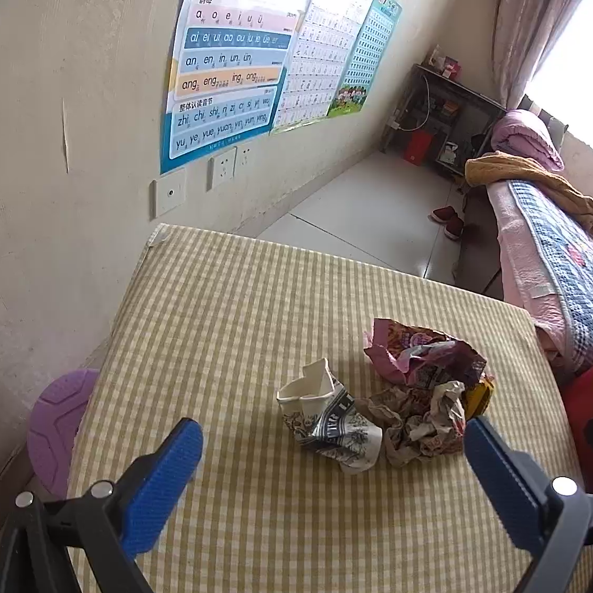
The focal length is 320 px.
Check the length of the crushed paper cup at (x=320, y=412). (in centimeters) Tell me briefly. Estimated 8.8 centimetres.
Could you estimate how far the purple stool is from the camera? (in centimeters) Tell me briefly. Estimated at 38.3 centimetres.
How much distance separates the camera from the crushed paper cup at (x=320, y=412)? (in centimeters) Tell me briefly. Roughly 22.3 centimetres.
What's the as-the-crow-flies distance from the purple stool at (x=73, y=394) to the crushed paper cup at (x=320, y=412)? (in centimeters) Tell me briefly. Around 44.0 centimetres, point to point.
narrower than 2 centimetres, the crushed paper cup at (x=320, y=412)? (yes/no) no
